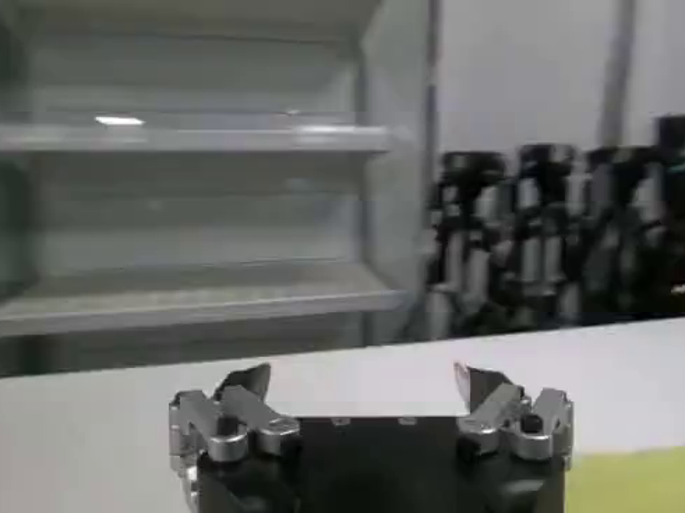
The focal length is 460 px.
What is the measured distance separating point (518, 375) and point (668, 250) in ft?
4.133

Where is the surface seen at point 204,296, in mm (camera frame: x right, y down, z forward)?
(-314, 90, 1041)

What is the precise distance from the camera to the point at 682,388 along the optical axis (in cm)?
48.9

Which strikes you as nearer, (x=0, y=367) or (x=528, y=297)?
(x=0, y=367)

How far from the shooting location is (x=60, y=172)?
119.5 centimetres

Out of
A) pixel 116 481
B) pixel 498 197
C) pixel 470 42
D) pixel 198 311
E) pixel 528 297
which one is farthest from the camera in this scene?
pixel 470 42

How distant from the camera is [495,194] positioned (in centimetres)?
115.4

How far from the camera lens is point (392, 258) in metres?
1.147

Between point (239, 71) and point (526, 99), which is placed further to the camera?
point (526, 99)

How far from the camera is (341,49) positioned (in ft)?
4.430

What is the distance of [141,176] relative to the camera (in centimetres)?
124.5

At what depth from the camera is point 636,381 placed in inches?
19.94

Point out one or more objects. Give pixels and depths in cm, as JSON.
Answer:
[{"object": "shirt", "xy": [652, 481], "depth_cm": 34.1}]

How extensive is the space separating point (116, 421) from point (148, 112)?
1044 mm

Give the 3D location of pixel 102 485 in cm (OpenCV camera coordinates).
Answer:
(-17.8, 17.0, 33.5)

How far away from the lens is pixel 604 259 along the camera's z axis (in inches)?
58.07

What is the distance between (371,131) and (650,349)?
26.75 inches

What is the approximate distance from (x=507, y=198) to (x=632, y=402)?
0.739m
